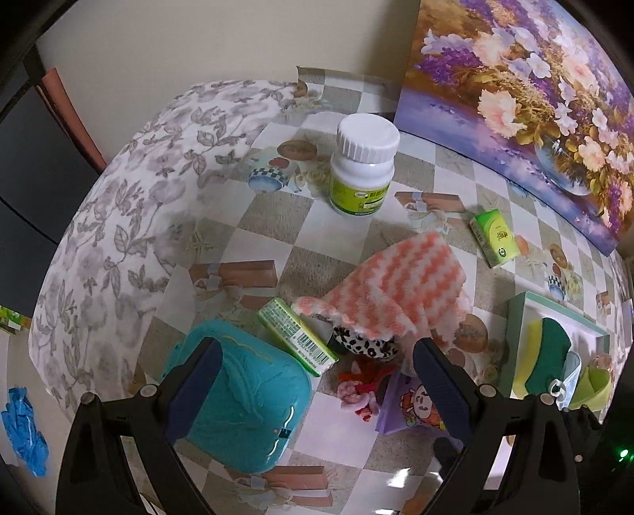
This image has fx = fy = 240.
How far back is the surface at <390, 85> relative to the surface at <512, 289>, as seen by the camera in mm? Roughly is fine. Return JSON.
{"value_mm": 67}

Depth-wise, which is further back, the surface at <424, 327> or the surface at <122, 355>? Return JSON.
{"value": "surface at <122, 355>"}

Please tell me the depth of the surface at <194, 302> as seen from the camera. I need it in mm. Roughly is fine. Return JSON.
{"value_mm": 221}

Now determine: the surface at <421, 86> or the surface at <378, 354>, which is farther from the camera? Return JSON.
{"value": "surface at <421, 86>"}

